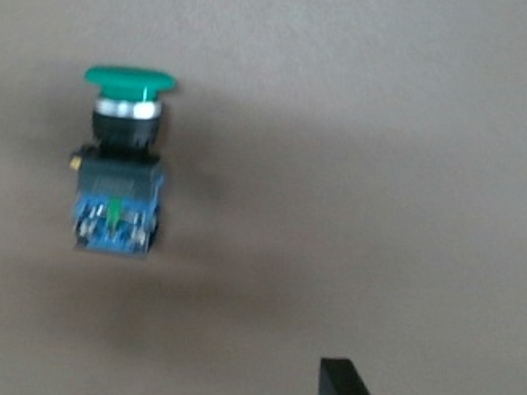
Getting the TCP in line with the green cap at column 123, row 83 takes 0.013 m left and 0.074 m up.
The forward offset of the green cap at column 123, row 83 from the gripper's fingertips along the tool axis is 0.103 m.
